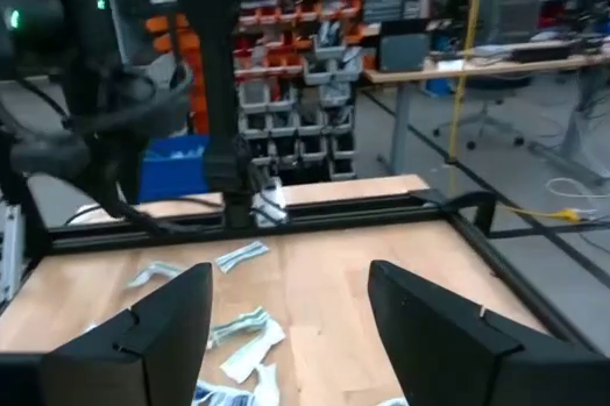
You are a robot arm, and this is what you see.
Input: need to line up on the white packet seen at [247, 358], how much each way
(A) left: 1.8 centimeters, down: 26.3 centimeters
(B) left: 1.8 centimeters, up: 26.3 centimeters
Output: A
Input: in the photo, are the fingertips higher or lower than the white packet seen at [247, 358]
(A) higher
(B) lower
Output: A
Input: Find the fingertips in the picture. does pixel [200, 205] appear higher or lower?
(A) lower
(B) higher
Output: B
